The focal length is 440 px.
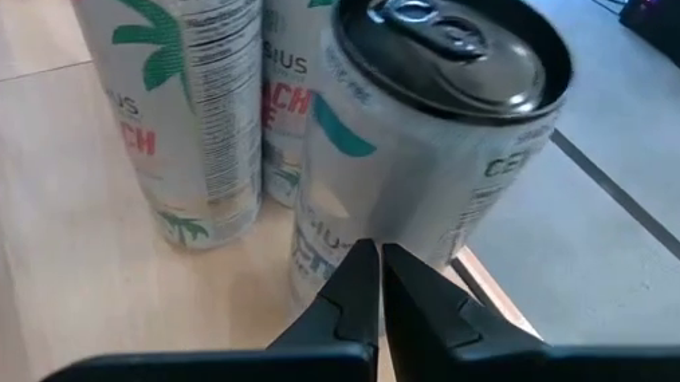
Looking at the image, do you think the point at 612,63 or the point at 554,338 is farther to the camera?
the point at 612,63

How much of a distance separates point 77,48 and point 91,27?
29.6cm

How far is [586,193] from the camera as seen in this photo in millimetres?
1478

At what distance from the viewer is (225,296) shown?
21.5 centimetres

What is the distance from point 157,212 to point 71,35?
27.0 cm

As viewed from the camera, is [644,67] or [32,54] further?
[644,67]

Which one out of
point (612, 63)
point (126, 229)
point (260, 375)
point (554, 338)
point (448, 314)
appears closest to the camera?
point (260, 375)

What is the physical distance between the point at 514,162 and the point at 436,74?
0.078 ft

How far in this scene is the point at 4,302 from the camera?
0.790 ft

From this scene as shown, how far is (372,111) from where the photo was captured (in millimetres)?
82

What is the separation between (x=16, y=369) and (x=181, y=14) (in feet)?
0.693

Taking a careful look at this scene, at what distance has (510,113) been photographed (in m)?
0.077

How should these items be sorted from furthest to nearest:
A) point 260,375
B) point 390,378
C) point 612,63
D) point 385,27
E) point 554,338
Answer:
point 612,63 > point 554,338 > point 390,378 > point 385,27 > point 260,375

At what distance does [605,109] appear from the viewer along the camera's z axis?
178.2 centimetres

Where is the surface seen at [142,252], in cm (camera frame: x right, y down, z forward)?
(-10.0, 3.1, 22.3)

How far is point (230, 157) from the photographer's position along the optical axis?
176 millimetres

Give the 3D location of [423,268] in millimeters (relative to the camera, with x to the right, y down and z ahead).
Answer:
(17, 15, 87)

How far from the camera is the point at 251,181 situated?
7.98 inches

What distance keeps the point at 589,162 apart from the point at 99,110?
5.523 ft

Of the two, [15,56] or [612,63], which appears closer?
[15,56]

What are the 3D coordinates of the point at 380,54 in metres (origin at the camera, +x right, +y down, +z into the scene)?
(0.008, -0.027, 0.085)

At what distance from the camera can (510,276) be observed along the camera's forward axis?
1.240m

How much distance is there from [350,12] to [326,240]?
6.0 cm
